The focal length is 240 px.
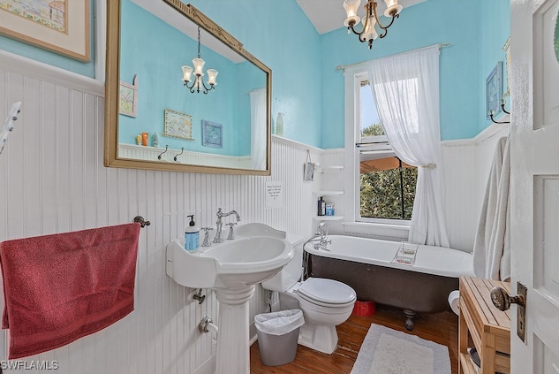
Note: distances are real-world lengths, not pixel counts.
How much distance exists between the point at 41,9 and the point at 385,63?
3010mm

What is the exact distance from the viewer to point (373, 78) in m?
2.90

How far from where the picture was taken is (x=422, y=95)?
106 inches

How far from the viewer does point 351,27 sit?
5.20ft

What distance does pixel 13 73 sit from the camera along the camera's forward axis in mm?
779

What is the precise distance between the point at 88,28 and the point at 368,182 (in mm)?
2981

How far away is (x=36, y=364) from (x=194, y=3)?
6.09ft

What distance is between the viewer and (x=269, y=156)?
196 cm

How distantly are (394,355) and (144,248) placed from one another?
1828 mm

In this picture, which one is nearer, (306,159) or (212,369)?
(212,369)

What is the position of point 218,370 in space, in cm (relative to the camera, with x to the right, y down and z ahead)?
(-34, 102, 134)

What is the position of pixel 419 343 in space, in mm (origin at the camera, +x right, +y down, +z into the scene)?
(1080, 1209, 1855)

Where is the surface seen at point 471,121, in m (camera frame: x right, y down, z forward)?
(2.02, -0.69, 2.53)

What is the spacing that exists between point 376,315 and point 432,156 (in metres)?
1.76

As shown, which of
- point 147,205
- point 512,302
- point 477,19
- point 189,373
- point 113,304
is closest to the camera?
point 512,302

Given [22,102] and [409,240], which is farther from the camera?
[409,240]

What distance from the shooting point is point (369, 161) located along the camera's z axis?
3.14 metres

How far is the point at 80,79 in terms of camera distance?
2.99 feet

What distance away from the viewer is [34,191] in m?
0.83

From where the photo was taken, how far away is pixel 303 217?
275cm

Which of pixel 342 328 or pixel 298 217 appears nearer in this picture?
pixel 342 328

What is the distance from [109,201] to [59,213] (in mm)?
163

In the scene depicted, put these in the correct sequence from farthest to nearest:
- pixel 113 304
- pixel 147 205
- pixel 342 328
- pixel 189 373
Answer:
pixel 342 328 → pixel 189 373 → pixel 147 205 → pixel 113 304
